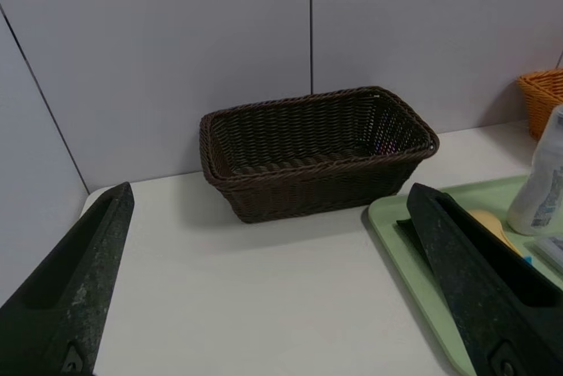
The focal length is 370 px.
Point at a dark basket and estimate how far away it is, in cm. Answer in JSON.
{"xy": [315, 151], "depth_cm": 60.8}
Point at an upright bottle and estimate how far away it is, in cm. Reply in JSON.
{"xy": [550, 169], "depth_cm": 37.7}
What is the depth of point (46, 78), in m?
0.521
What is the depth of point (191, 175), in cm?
63.1
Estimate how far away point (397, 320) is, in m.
0.378
